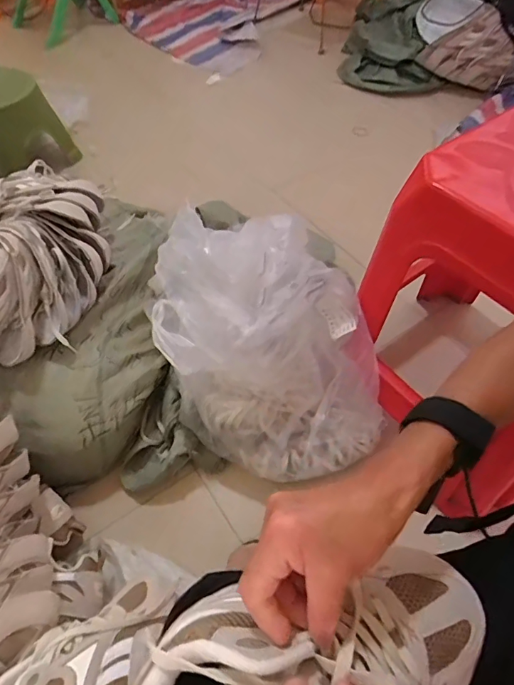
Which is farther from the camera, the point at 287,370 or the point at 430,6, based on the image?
the point at 430,6

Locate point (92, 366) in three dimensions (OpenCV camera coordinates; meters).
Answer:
(-0.278, 0.041, 0.756)

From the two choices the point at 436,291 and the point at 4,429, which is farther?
the point at 436,291

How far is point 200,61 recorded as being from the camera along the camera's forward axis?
6.312ft

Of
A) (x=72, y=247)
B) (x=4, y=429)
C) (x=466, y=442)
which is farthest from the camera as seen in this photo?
(x=72, y=247)

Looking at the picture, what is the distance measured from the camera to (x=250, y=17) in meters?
2.174

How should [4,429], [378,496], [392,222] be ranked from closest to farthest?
[378,496]
[392,222]
[4,429]

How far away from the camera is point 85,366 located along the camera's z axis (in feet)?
2.477

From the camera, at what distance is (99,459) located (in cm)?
77.6

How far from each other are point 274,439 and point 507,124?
1.813 ft

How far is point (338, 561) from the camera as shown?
0.245 m

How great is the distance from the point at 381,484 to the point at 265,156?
5.363 feet

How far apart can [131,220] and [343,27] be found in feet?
5.244

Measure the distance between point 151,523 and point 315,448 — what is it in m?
0.318

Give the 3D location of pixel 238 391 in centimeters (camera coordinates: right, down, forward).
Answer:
(-3.1, 8.3, 75.4)

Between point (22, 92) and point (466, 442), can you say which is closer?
point (466, 442)

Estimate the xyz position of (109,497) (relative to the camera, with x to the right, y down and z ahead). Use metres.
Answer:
(-0.262, 0.276, 0.791)

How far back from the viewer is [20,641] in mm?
498

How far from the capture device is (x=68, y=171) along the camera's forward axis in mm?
1475

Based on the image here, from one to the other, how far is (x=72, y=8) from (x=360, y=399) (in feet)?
8.490

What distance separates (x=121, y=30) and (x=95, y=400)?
2064mm

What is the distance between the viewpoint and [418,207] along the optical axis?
0.542m

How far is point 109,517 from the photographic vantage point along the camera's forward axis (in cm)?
77.7
